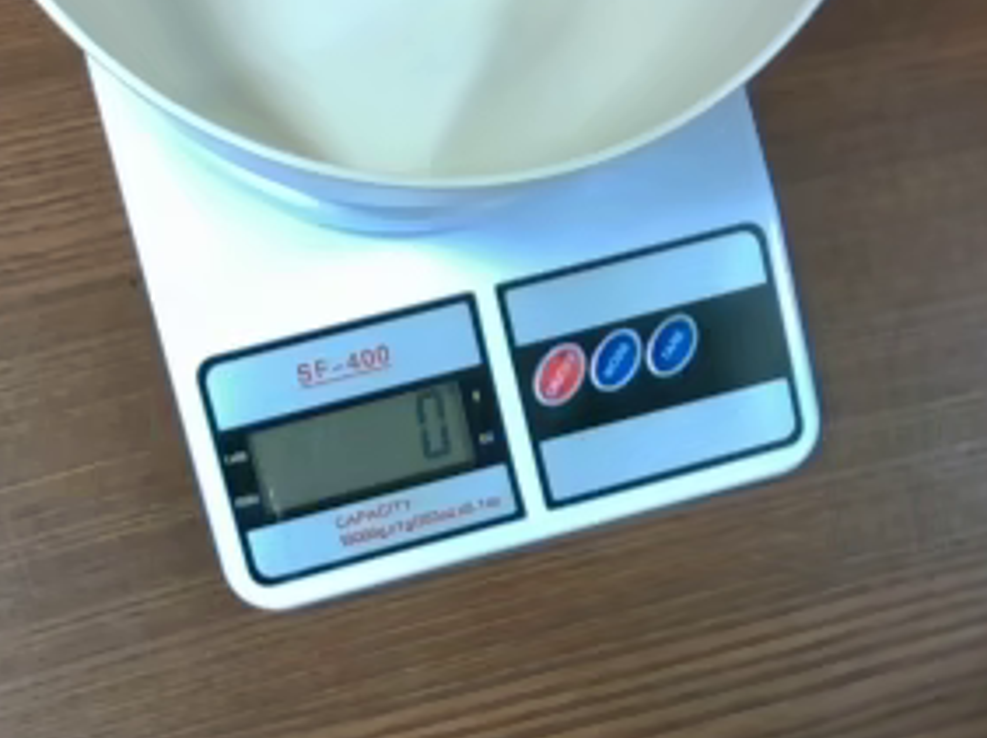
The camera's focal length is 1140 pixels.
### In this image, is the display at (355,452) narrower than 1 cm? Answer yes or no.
No

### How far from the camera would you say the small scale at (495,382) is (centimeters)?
27.2 cm

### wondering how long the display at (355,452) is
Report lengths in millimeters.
50 mm

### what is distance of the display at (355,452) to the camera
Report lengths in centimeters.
27.0 cm

